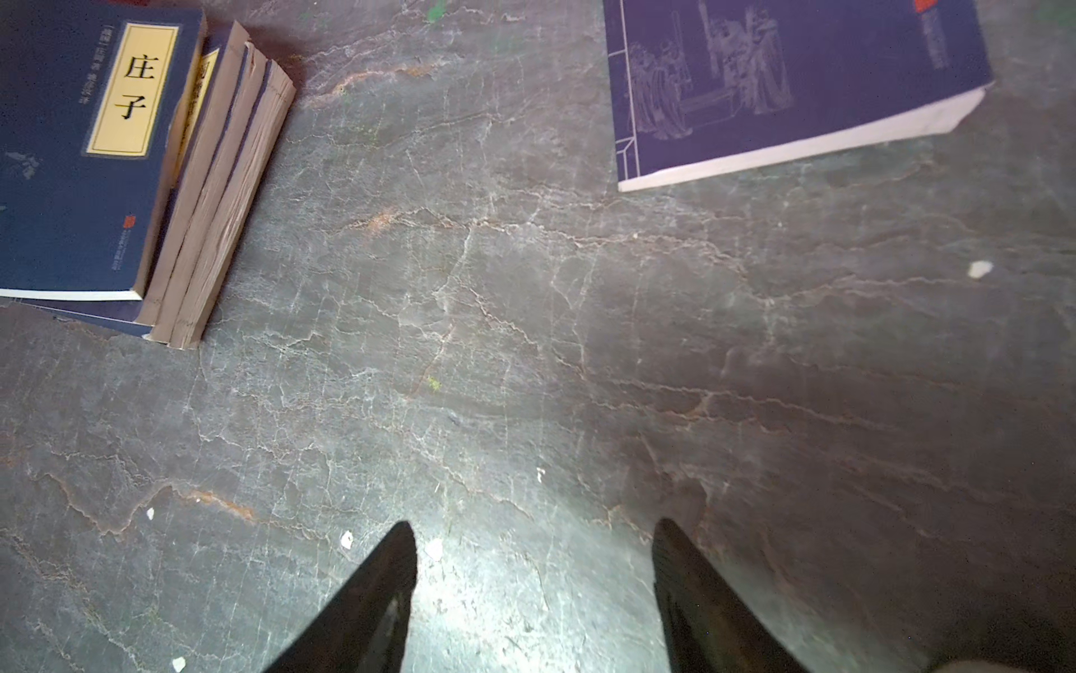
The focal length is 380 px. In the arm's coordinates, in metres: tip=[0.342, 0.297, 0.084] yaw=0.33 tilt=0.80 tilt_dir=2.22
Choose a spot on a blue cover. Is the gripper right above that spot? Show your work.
Blue cover: at (730, 75)
Going straight down, the gripper lands at: (584, 509)
Error right in the image ≈ 0.076 m
Error up in the image ≈ 0.175 m
Image right, in the arm's axes = (cos(yaw), sin(yaw)) = (cos(0.33), sin(0.33)) = (0.946, 0.324)
Image up, in the arm's axes = (-sin(yaw), cos(yaw)) = (-0.324, 0.946)
Move = error right × image right + error up × image up = 0.076 × (0.946, 0.324) + 0.175 × (-0.324, 0.946) = (0.015, 0.190) m
Target = tip + move = (0.342, 0.297) + (0.015, 0.190) = (0.357, 0.487) m
Length of the move = √(0.015² + 0.190²) = 0.191 m
Lined up (within 0.02 m)? 0.191 ≥ 0.02, so no
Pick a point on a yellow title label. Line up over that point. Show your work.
Yellow title label: at (207, 64)
Going straight down, the gripper lands at: (584, 509)
Error right in the image ≈ -0.213 m
Error up in the image ≈ 0.233 m
Image right, in the arm's axes = (cos(yaw), sin(yaw)) = (cos(0.33), sin(0.33)) = (0.946, 0.324)
Image up, in the arm's axes = (-sin(yaw), cos(yaw)) = (-0.324, 0.946)
Move = error right × image right + error up × image up = -0.213 × (0.946, 0.324) + 0.233 × (-0.324, 0.946) = (-0.277, 0.151) m
Target = tip + move = (0.342, 0.297) + (-0.277, 0.151) = (0.065, 0.448) m
Length of the move = √((-0.277)² + 0.151²) = 0.315 m
Already lined up (within 0.02 m)? 0.315 ≥ 0.02, so no
